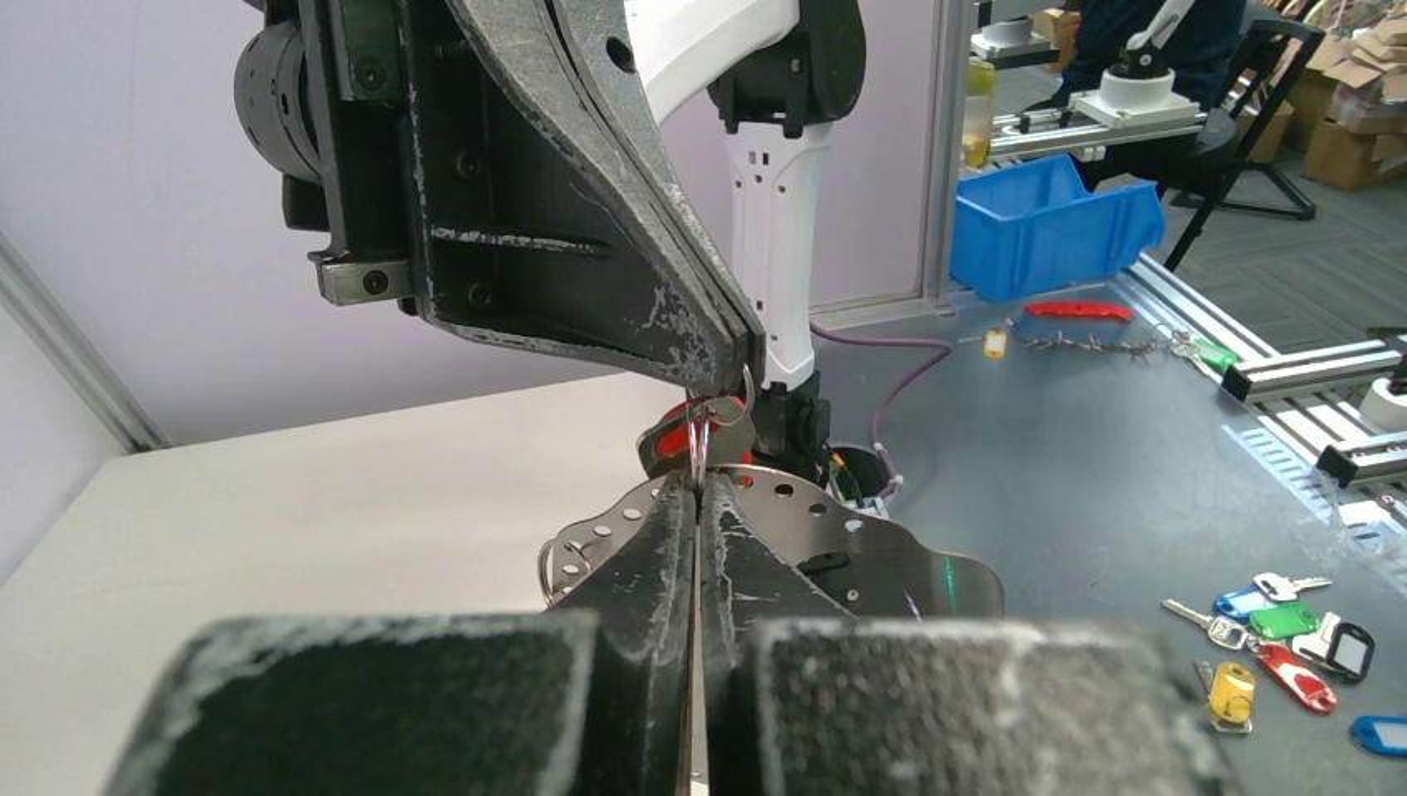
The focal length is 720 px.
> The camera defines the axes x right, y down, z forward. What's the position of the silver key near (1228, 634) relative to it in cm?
(37.3, 16.7, 50.5)
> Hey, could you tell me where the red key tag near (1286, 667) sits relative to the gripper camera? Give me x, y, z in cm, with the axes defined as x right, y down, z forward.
(39.3, 18.1, 47.9)
